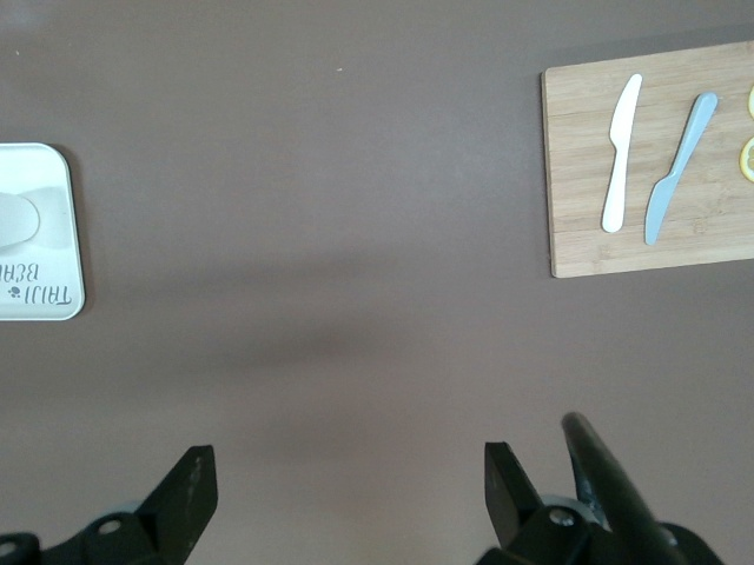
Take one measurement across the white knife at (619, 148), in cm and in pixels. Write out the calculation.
True span ≈ 16.9 cm
Edges: (609, 232), (629, 79)
Apparent span = √((629 - 609)² + (232 - 79)²) = 154 px
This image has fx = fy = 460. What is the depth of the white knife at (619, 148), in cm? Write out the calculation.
Depth = focal length · true span / apparent span = 460 · 16.9 / 154 = 50.5 cm
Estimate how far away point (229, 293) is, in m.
0.576
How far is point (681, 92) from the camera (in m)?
0.500
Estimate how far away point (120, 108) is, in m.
0.542
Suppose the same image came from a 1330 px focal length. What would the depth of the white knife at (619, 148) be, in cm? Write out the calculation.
Depth = focal length · true span / apparent span = 1330 · 16.9 / 154 = 146.0 cm
